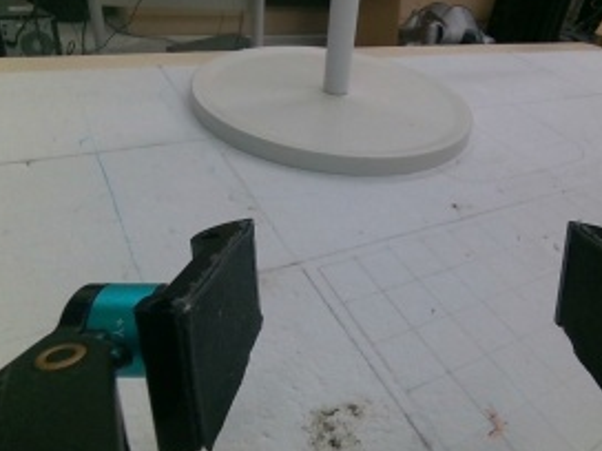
Give the depth of the spot at <308, 133> relative to the camera.
=> Measured from the camera, the spot at <308, 133> is 12 inches away.
the spot at <428, 363> vs the spot at <85, 107>, which is further away
=> In terms of distance to the camera, between the spot at <428, 363> and the spot at <85, 107> the larger belongs to the spot at <85, 107>.
Compared with the spot at <452, 18>, is the spot at <209, 423> closer to the camera? (Y/N)
=> Y
Checking: how far is the spot at <326, 215> from my camera right now?
=> From the look of it, the spot at <326, 215> is 10 inches from the camera.
What depth does the camera see the spot at <454, 186> at?
=> The depth of the spot at <454, 186> is 11 inches.
How far is the spot at <454, 186> located from the spot at <308, 133>?
=> The 3D distance between the spot at <454, 186> and the spot at <308, 133> comes to 4 inches.
